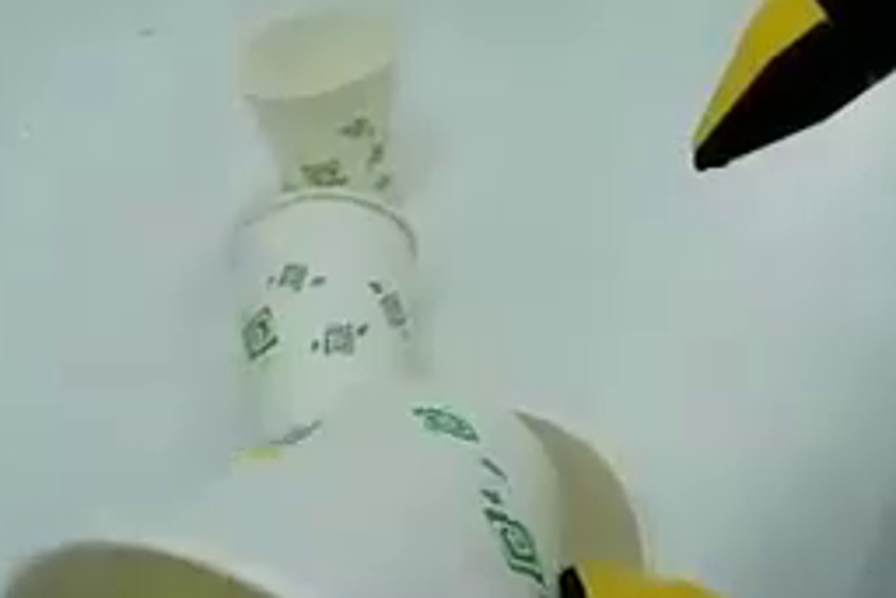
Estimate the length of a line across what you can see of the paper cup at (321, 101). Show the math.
Actual size ≈ 6.0 cm
Opposite edges: (246, 101), (390, 101)
Size in pixels = 390 − 246 = 144 px
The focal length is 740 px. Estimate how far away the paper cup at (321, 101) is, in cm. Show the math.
Distance = focal length × actual size ÷ size in pixels = 740 × 6.0 ÷ 144 = 30.8 cm
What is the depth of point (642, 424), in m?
0.262
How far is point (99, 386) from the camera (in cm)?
27.5
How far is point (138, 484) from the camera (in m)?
0.244
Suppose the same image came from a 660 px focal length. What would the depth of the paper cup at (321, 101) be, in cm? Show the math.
Distance = focal length × actual size ÷ size in pixels = 660 × 6.0 ÷ 144 = 27.5 cm
